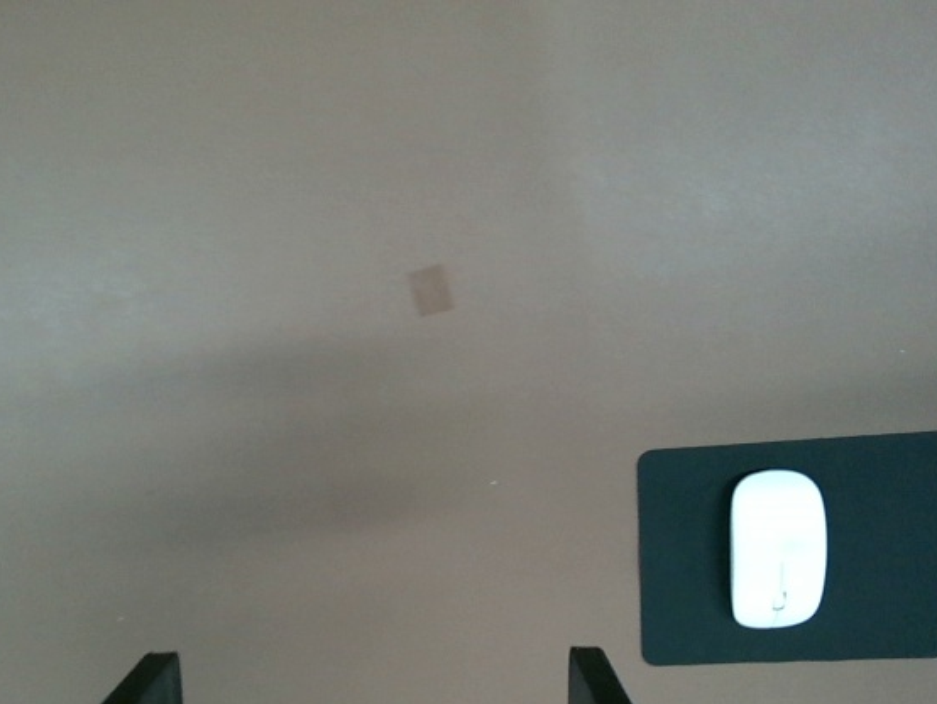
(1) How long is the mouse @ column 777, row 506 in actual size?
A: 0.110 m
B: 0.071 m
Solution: A
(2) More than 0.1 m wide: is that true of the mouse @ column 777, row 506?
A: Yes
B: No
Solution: B
